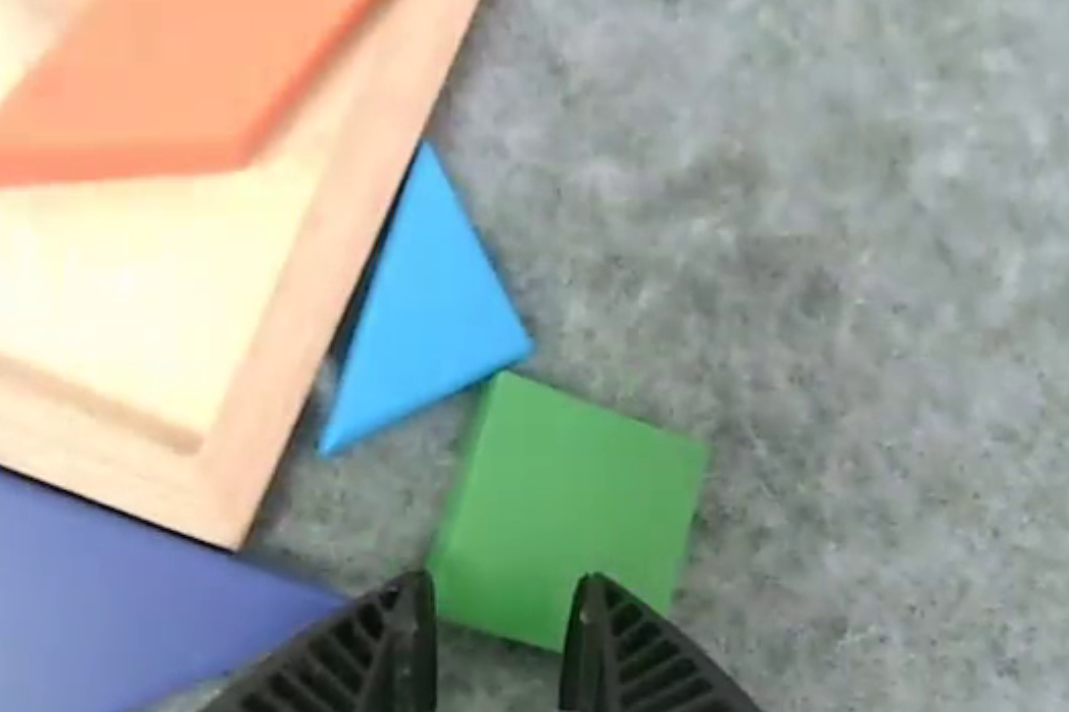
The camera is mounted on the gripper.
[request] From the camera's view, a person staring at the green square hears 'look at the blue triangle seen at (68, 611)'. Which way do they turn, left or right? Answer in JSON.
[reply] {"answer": "left"}
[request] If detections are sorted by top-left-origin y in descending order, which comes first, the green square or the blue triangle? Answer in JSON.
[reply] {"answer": "the blue triangle"}
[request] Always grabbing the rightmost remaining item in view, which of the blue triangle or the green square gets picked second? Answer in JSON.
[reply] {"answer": "the blue triangle"}
